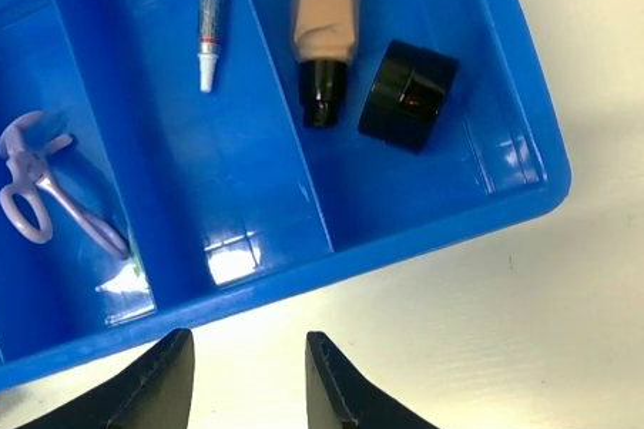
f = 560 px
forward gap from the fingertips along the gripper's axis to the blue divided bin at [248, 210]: 0.135 m
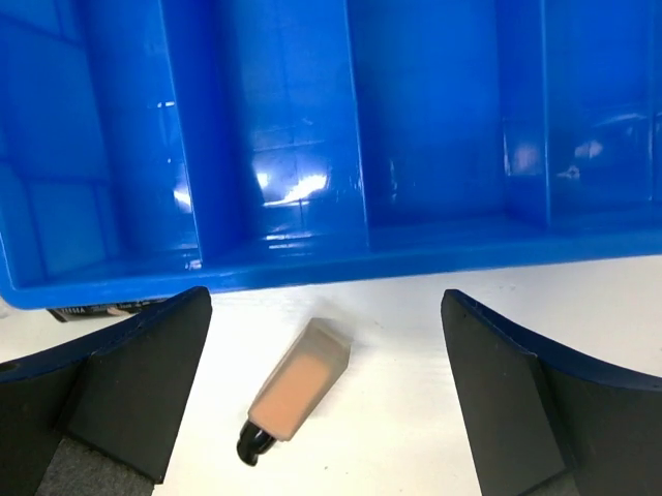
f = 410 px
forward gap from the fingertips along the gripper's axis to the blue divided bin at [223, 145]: 0.117 m
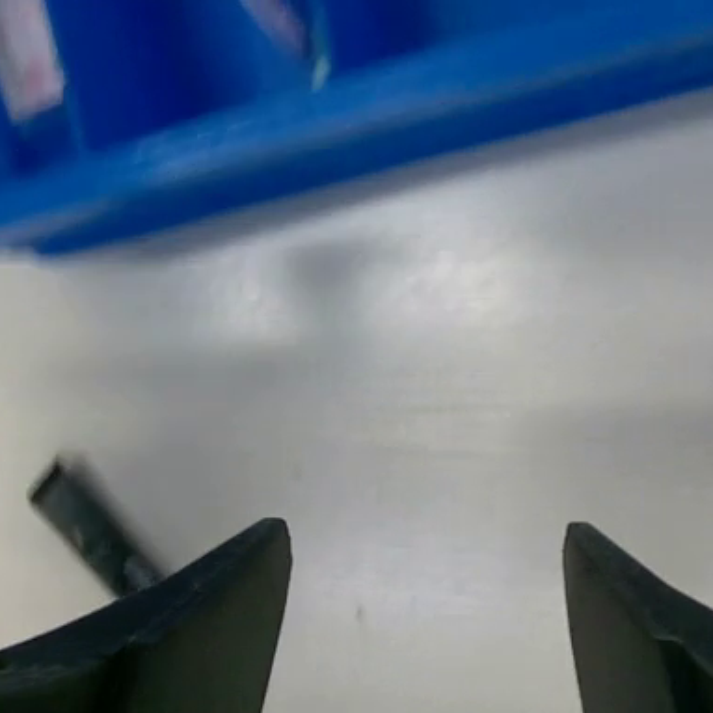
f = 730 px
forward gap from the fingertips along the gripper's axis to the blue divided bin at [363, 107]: 0.082 m
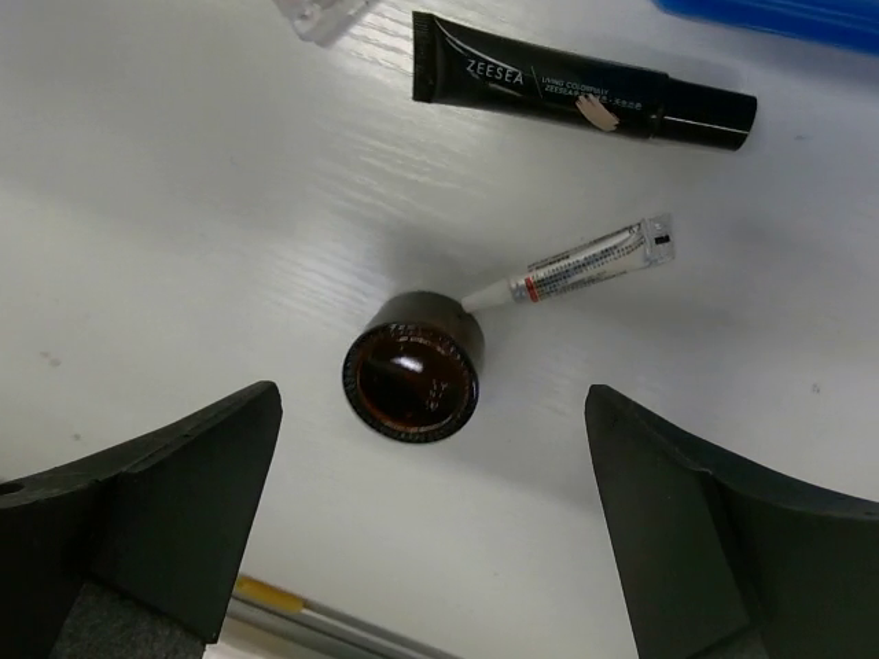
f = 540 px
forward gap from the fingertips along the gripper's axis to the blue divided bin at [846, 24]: 0.061 m
